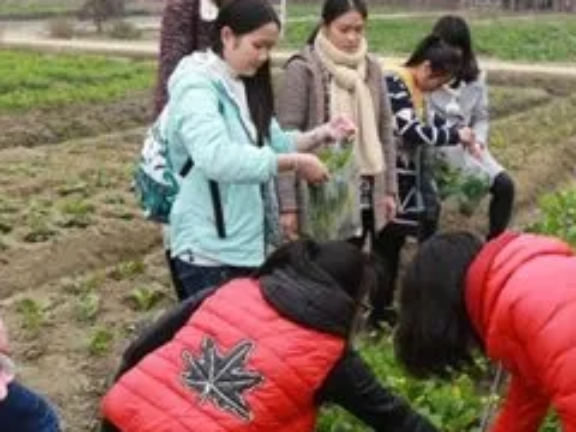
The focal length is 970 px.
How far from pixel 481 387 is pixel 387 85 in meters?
1.74

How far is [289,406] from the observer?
3.14 meters

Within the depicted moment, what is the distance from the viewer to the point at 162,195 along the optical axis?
13.8 ft

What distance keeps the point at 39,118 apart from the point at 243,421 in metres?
10.6

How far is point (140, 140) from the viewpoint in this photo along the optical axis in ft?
40.9

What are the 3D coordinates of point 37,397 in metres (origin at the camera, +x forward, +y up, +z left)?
(2.93, -0.53, 0.73)

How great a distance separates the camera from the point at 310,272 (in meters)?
3.08

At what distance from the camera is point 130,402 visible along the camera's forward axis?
3.20 meters

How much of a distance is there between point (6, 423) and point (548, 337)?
1535 mm

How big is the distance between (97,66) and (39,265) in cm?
1203

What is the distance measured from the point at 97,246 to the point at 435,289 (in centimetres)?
540

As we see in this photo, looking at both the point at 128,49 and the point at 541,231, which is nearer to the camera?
the point at 541,231

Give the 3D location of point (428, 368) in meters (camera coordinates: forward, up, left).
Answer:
(2.53, -0.39, -0.37)

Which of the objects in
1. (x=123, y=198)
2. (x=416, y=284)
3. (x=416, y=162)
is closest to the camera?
(x=416, y=284)

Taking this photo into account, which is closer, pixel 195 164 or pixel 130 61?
pixel 195 164

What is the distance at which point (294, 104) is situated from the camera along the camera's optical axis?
4.73 metres

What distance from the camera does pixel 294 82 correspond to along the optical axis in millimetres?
4718

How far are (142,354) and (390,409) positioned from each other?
868mm

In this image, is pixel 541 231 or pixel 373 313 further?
pixel 541 231

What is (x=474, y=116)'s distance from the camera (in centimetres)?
639

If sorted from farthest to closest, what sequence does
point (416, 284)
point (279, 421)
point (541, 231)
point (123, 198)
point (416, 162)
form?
point (123, 198), point (541, 231), point (416, 162), point (279, 421), point (416, 284)

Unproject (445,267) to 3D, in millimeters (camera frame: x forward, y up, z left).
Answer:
(2482, -132, -406)

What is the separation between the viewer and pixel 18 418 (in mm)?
2850
